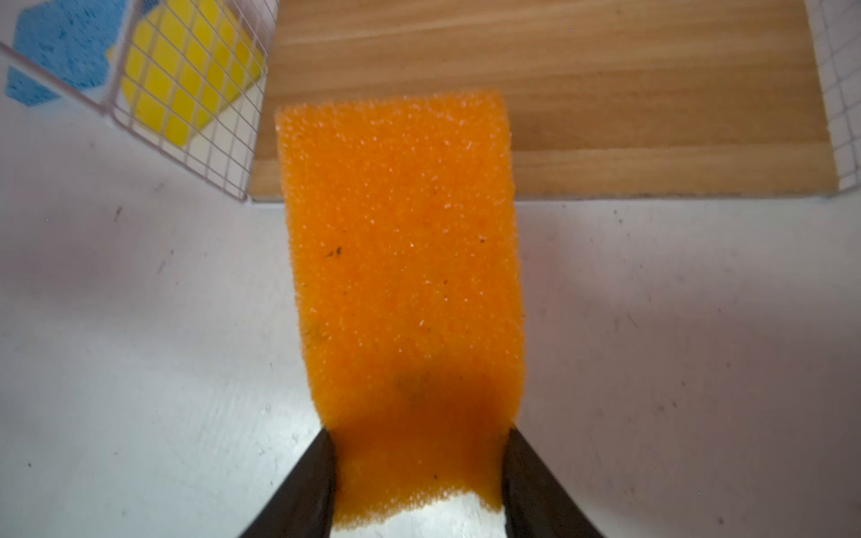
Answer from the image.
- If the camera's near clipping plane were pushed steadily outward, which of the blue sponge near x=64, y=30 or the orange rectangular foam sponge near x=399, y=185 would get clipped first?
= the orange rectangular foam sponge
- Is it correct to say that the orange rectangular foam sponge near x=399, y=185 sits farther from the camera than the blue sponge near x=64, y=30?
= no
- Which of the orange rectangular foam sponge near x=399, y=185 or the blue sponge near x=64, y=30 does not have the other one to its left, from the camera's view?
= the blue sponge
